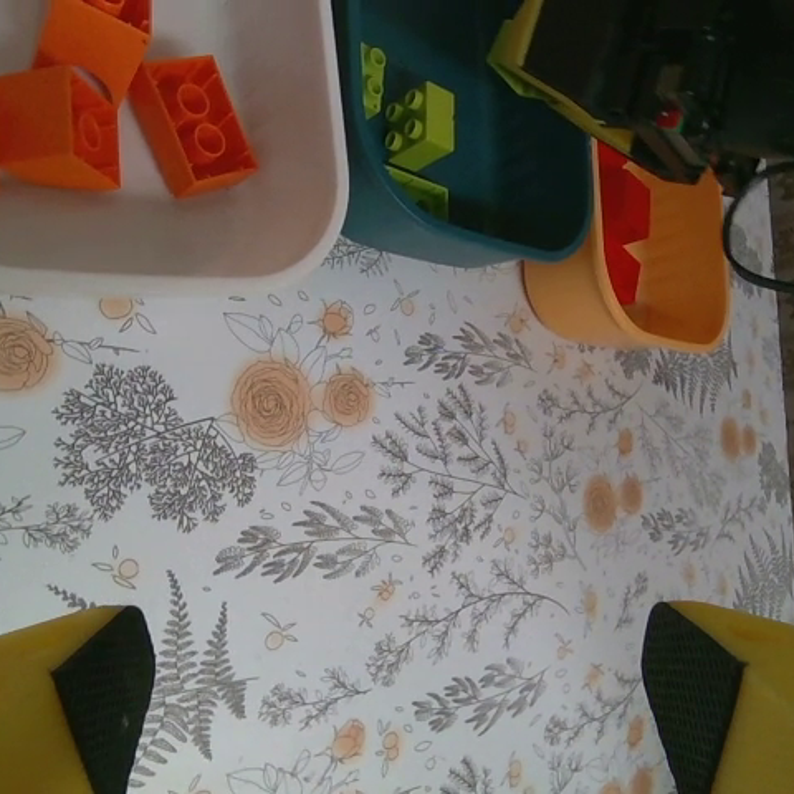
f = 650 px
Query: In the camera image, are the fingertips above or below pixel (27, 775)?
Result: above
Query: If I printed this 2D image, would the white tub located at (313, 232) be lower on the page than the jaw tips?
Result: no
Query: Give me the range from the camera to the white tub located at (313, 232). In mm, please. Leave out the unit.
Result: 240
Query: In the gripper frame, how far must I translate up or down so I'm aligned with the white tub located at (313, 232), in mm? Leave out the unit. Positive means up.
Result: 23
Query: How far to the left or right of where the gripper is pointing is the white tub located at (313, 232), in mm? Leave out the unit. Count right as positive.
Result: -29
